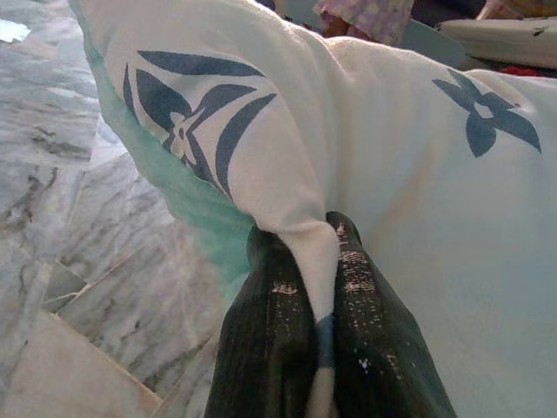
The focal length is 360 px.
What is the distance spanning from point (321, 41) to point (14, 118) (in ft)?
4.311

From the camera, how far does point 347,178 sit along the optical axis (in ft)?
0.360

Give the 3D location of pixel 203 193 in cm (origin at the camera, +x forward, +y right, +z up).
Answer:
(11.5, -2.6, 0.5)

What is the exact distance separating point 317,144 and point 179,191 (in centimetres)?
5.4

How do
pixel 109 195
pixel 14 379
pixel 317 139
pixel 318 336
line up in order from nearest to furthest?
pixel 318 336 < pixel 317 139 < pixel 14 379 < pixel 109 195

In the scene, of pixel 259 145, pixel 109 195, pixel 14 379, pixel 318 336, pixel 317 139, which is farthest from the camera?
pixel 109 195

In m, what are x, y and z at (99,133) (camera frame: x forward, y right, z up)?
(1.190, -0.627, 0.259)

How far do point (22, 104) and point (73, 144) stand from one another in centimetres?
23.7

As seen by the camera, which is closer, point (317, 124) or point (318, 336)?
point (318, 336)

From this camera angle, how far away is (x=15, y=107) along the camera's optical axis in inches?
44.42

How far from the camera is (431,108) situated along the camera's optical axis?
0.418ft

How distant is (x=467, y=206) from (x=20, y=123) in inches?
53.01

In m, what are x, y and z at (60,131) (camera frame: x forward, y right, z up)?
(1.132, -0.725, 0.255)

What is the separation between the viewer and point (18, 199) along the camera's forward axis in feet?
3.018

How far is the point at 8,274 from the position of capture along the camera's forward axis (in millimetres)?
795

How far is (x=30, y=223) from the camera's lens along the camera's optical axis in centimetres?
89.2

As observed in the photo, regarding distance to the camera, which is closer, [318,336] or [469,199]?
[318,336]

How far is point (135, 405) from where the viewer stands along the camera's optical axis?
2.351ft

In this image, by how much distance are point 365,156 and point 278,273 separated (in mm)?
64

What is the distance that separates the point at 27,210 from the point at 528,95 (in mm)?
1088

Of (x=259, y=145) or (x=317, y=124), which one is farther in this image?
(x=317, y=124)

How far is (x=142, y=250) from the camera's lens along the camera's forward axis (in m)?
0.956

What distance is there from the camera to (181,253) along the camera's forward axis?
0.997 meters
